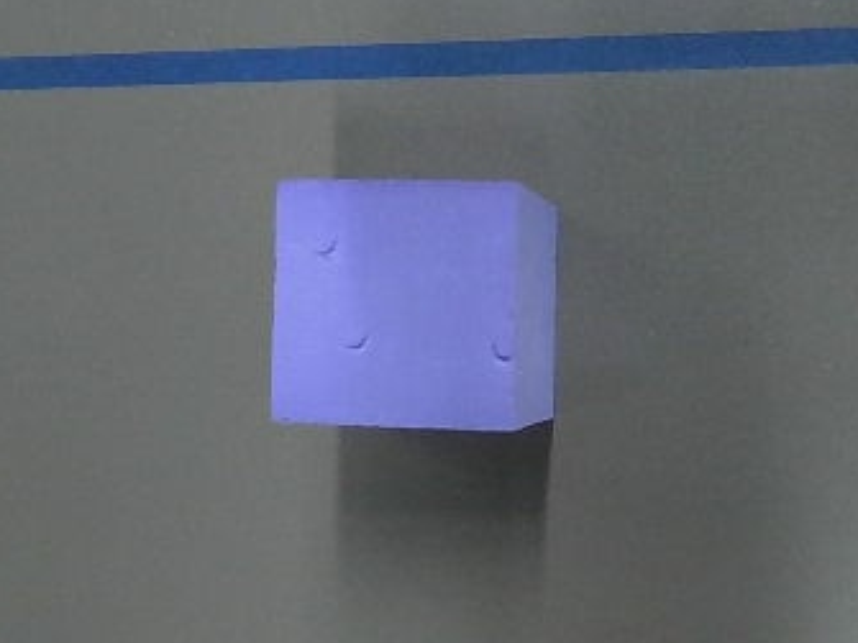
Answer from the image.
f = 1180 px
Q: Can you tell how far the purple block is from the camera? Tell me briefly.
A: About 28.4 centimetres from the camera.
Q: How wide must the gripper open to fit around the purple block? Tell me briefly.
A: About 7.3 centimetres, judging by the image.
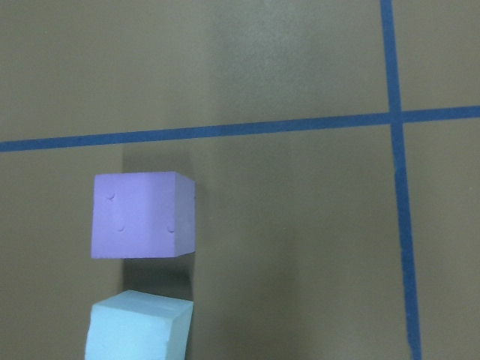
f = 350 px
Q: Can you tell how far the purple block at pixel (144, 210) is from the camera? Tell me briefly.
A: About 24.5 centimetres from the camera.
